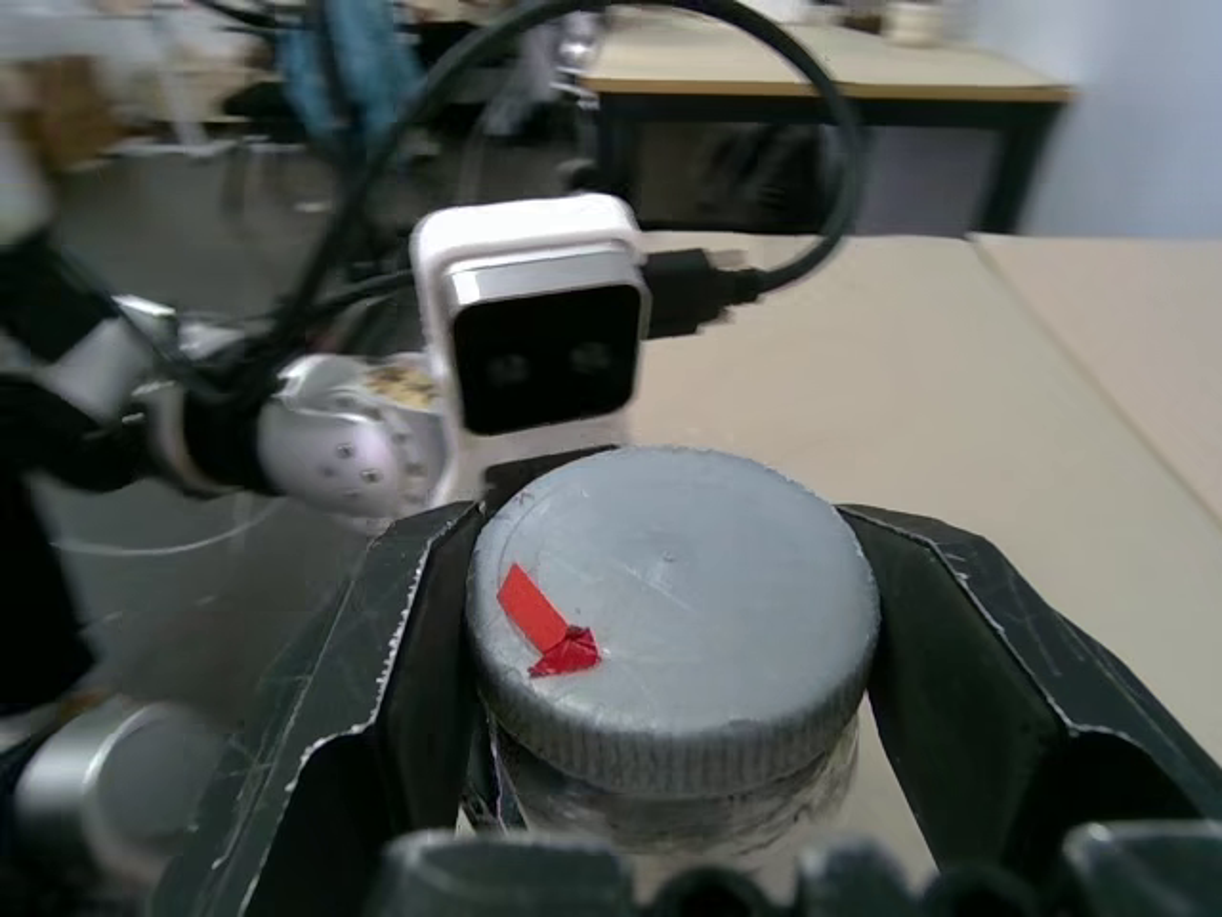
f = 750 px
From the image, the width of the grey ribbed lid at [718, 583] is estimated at 44 mm.
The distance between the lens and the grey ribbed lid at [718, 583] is 83 mm.
